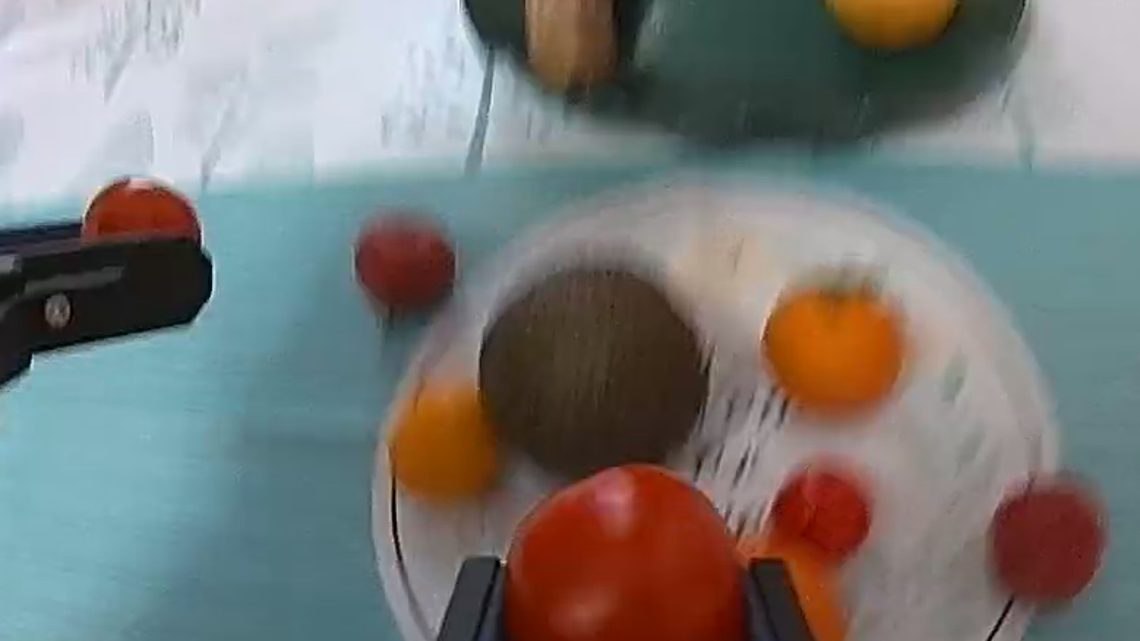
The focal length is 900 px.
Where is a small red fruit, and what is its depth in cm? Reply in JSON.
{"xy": [1045, 529], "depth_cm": 20.8}
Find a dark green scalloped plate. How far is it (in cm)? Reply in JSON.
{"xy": [729, 40], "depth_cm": 34.1}
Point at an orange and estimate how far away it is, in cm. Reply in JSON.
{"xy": [444, 450], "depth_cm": 24.6}
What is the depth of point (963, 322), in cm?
27.0
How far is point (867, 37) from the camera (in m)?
0.322
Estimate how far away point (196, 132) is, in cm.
37.5
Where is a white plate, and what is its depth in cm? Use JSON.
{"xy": [965, 429], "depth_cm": 25.2}
